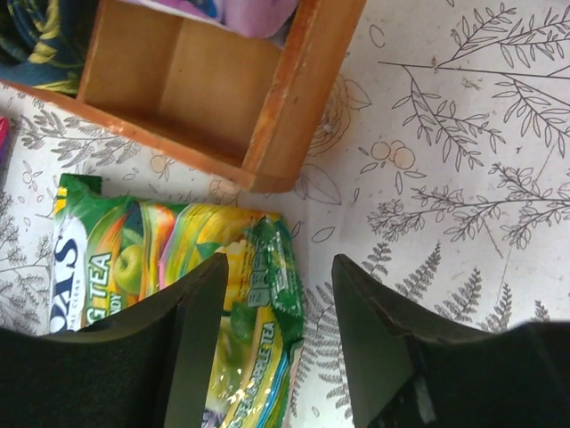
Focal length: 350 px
[request] How much farther off is the point at x=81, y=218 than the orange wooden tray @ x=285, y=107?
[reply] 56 millimeters
[request] From the camera, how far is the point at x=132, y=163?
[reply] 198 millimeters
[request] Distance of the green apple-tea packet @ x=177, y=259 relative to the orange wooden tray @ x=285, y=107?
[reply] 88 millimeters
[request] Is the green apple-tea packet @ x=177, y=259 less than 200 millimeters away from where the picture was taken?
[reply] Yes
[request] So how far away from us is the point at x=327, y=335 in this picture?
[reply] 167 millimeters
